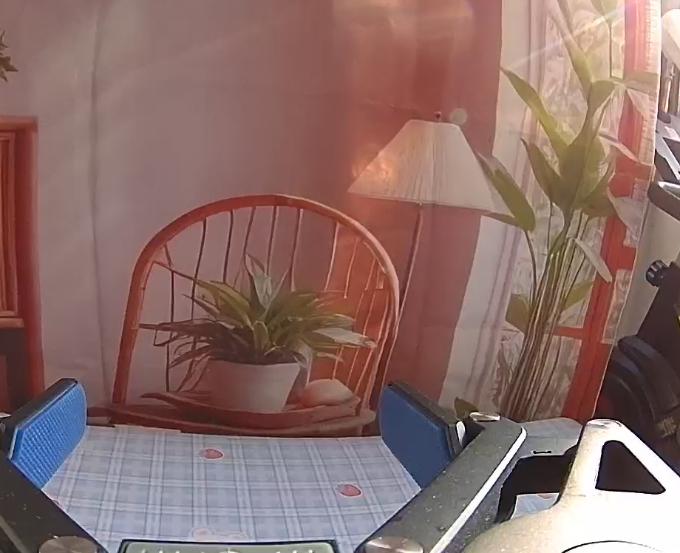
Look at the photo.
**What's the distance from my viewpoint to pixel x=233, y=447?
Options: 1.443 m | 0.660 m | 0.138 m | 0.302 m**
0.660 m

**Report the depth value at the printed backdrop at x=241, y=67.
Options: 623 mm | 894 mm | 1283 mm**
623 mm

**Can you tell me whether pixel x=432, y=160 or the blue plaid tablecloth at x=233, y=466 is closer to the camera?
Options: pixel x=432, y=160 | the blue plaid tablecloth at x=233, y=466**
the blue plaid tablecloth at x=233, y=466

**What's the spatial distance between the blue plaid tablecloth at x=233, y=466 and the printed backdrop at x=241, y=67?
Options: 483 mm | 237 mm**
483 mm

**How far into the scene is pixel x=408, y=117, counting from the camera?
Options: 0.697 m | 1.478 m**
0.697 m

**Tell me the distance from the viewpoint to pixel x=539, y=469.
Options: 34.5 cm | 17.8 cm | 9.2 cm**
9.2 cm

